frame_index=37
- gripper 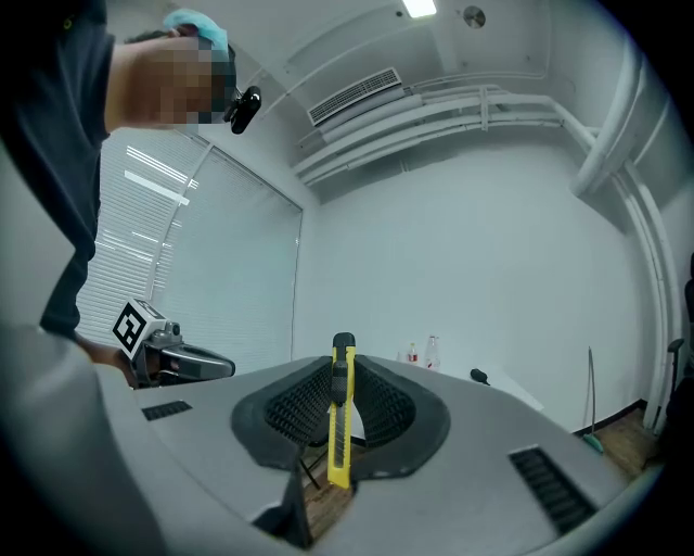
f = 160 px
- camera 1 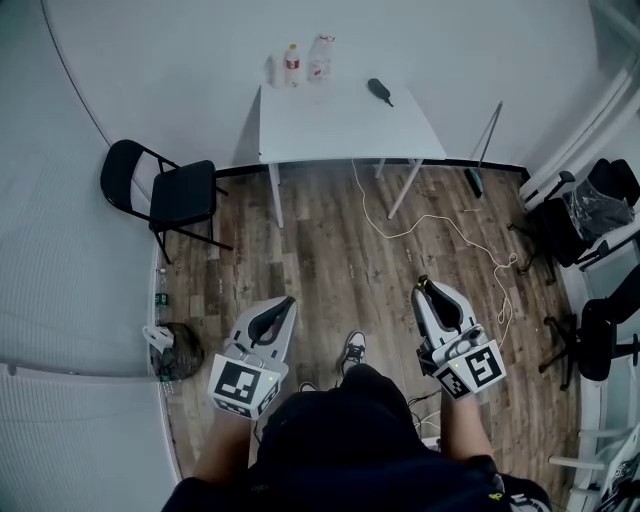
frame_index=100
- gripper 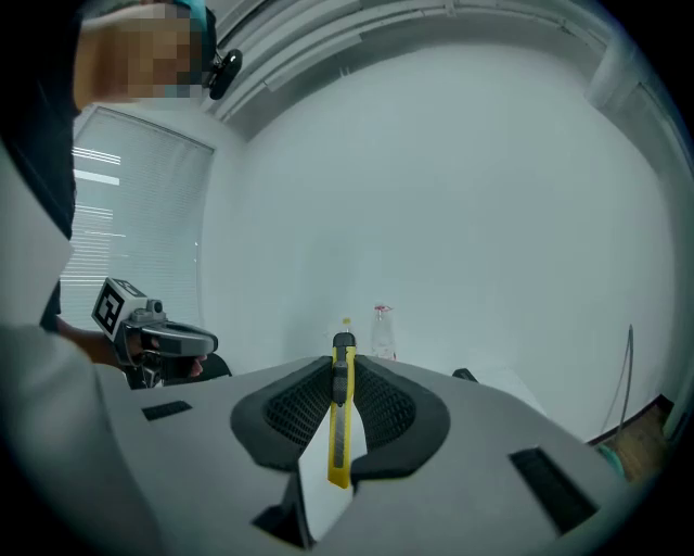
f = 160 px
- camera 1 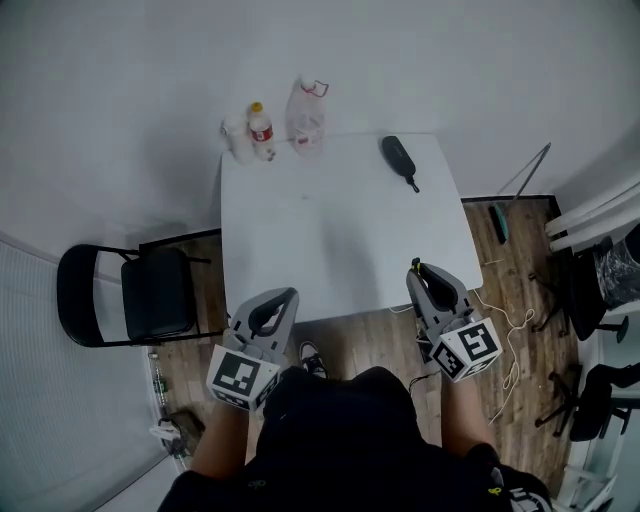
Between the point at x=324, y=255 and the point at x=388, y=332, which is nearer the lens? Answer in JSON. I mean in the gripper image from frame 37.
{"result": "point at x=388, y=332"}
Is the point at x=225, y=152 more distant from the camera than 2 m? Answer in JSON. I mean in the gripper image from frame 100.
{"result": false}
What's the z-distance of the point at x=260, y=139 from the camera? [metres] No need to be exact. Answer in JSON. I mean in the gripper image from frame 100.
{"result_m": 1.14}
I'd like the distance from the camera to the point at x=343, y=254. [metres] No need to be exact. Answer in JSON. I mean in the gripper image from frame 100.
{"result_m": 0.72}
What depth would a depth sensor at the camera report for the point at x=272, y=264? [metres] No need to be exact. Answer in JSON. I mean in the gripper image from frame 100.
{"result_m": 0.89}
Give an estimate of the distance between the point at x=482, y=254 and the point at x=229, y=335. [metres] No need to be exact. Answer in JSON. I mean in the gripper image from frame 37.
{"result_m": 2.05}
